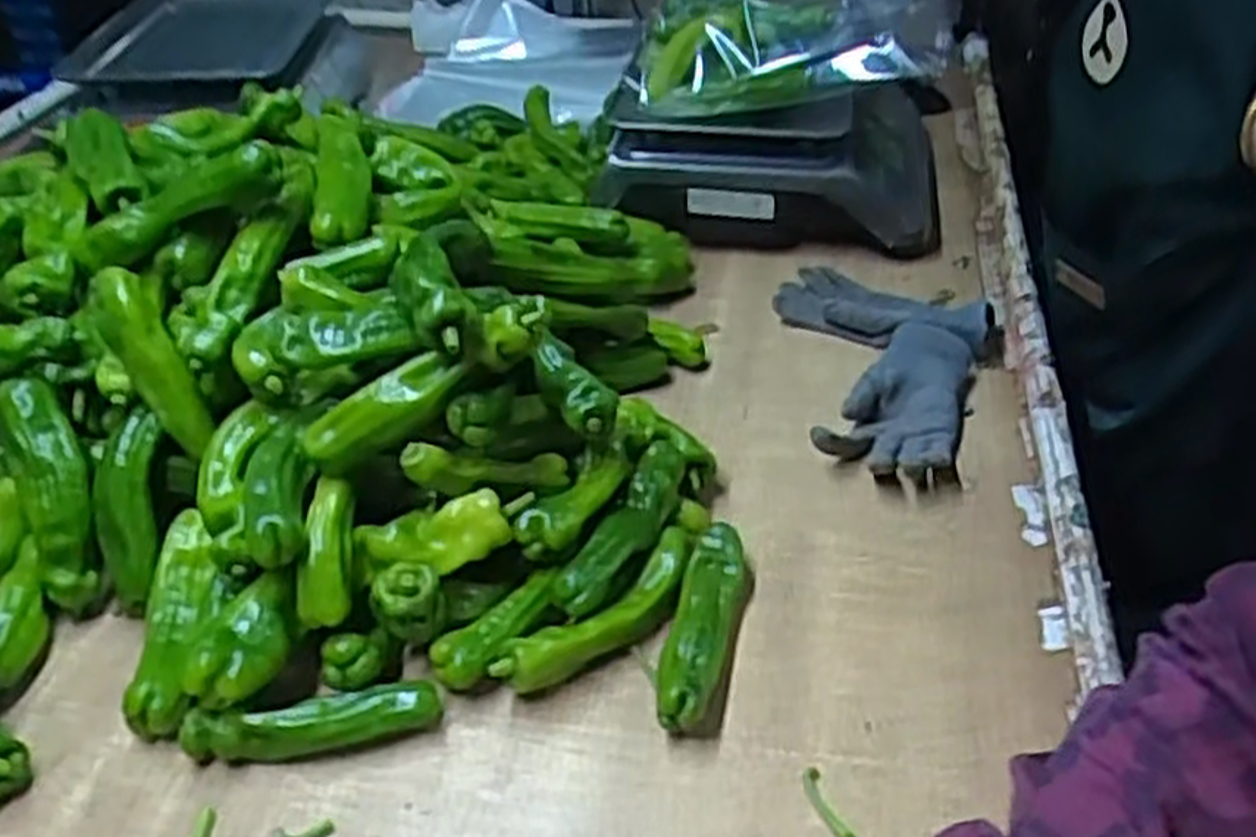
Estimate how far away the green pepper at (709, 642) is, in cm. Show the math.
Edges: (728, 523), (678, 738)
True size ≈ 13.8 cm
Size in pixels = √((728 - 678)² + (738 - 523)²) = 221 px
Focal length ≈ 1090 px
Depth = focal length × true size / size in pixels = 1090 × 13.8 / 221 = 68.1 cm
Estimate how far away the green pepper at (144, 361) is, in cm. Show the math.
Edges: (108, 267), (192, 457)
True size ≈ 13.4 cm
Size in pixels = √((192 - 108)² + (457 - 267)²) = 208 px
Depth = focal length × true size / size in pixels = 1090 × 13.4 / 208 = 70.2 cm
